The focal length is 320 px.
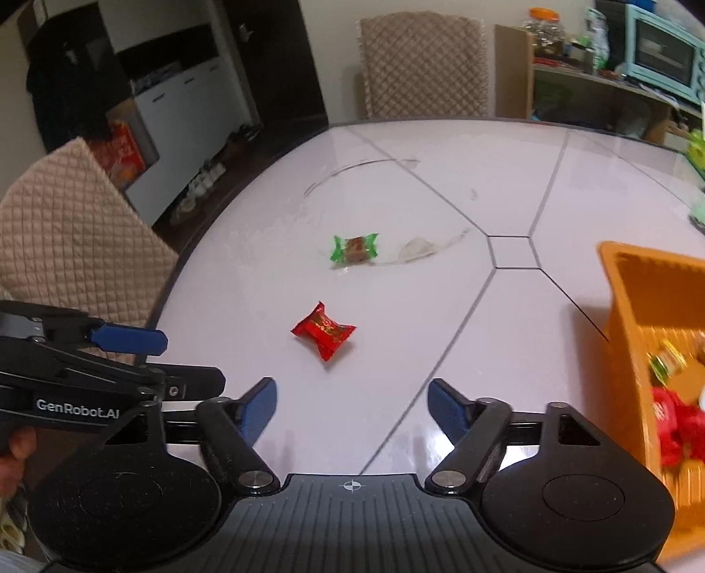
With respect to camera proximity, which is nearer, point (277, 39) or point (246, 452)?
point (246, 452)

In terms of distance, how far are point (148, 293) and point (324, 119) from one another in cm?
241.5

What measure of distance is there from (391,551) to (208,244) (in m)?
0.405

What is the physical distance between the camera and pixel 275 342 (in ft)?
0.880

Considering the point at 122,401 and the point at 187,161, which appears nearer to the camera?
the point at 122,401

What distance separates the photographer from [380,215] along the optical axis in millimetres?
352

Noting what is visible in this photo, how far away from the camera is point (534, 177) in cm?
36.1

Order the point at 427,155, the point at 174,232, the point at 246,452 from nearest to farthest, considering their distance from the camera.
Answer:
1. the point at 246,452
2. the point at 427,155
3. the point at 174,232

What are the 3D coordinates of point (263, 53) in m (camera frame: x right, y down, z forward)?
(-0.790, -2.237, 2.236)

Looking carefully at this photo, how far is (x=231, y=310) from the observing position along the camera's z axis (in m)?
0.301

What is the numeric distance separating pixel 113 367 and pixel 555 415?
0.159 metres

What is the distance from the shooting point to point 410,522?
0.046m

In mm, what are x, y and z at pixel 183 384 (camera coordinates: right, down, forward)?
(-85, 41, 149)

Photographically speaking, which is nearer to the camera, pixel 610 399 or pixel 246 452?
pixel 246 452

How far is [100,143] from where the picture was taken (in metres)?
1.485

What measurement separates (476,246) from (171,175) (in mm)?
2300

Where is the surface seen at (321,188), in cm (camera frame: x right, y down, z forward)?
(-4.0, -15.1, 41.1)

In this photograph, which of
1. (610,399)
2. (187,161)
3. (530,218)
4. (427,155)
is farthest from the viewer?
(187,161)

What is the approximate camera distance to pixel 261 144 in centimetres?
249.6

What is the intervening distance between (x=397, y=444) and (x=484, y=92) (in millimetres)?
1152

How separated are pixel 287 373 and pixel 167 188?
2.235 m

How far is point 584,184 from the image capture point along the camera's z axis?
1.118 ft

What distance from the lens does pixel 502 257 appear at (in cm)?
28.3
